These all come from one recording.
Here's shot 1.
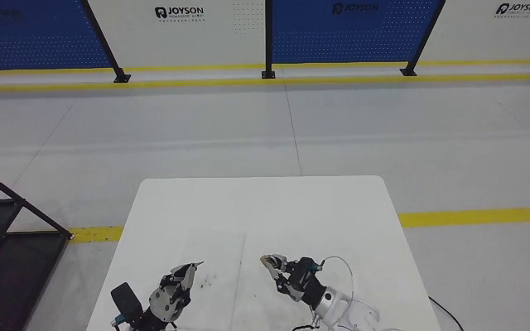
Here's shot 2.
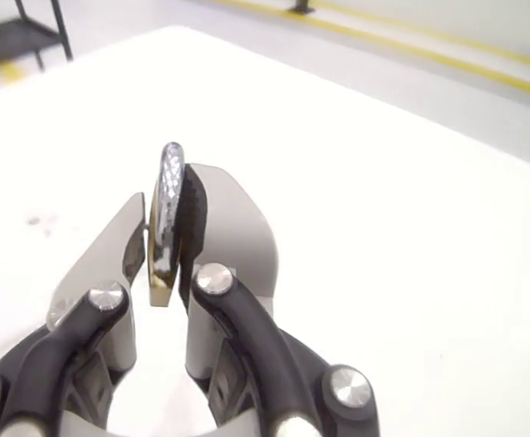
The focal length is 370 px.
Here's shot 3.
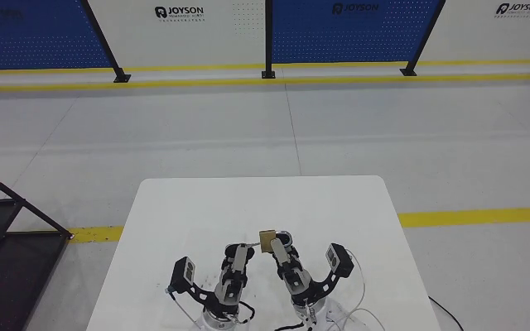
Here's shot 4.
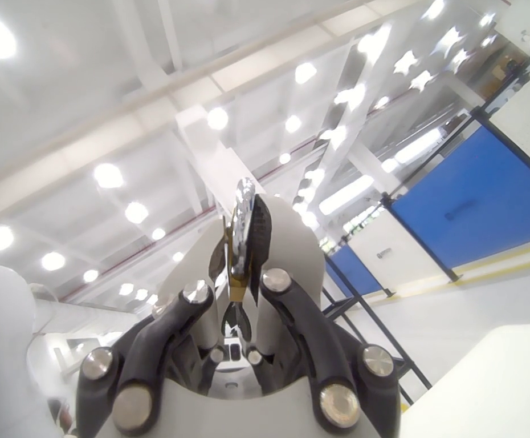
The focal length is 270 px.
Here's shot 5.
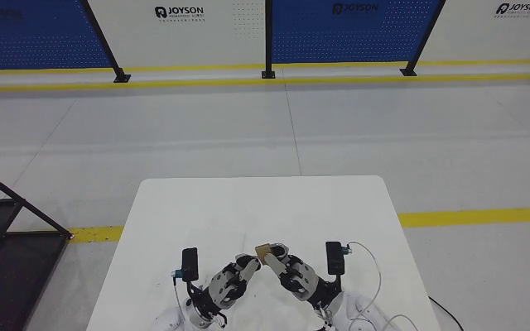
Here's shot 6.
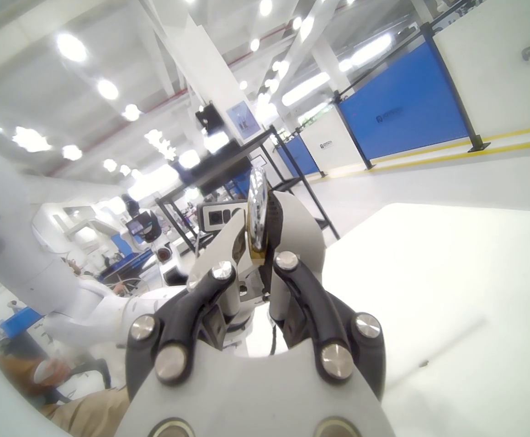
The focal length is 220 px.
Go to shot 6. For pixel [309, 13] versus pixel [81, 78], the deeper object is pixel [309, 13].
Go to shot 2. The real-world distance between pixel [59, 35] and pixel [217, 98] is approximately nine hundred nineteen millimetres.
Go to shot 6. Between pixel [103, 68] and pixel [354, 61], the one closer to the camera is pixel [103, 68].
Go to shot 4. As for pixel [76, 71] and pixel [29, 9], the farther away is pixel [76, 71].
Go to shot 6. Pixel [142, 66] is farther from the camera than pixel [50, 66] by nine hundred fourteen millimetres.
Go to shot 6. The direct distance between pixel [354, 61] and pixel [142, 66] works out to four thousand seven hundred forty-two millimetres.
